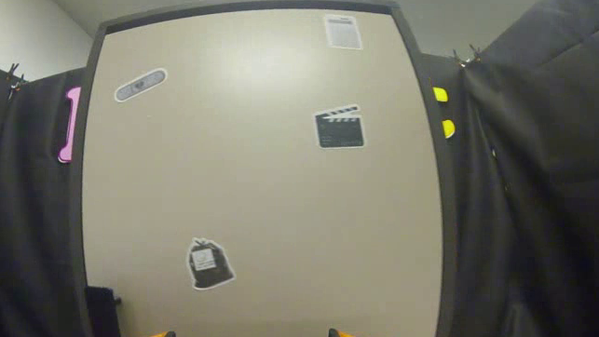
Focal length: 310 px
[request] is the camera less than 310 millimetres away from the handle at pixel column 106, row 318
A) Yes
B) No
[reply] A
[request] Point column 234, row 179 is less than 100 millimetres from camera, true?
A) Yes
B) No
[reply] B
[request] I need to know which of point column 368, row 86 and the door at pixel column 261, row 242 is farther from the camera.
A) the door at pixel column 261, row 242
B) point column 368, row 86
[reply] B
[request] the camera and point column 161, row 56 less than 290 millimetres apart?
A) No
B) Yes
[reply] B
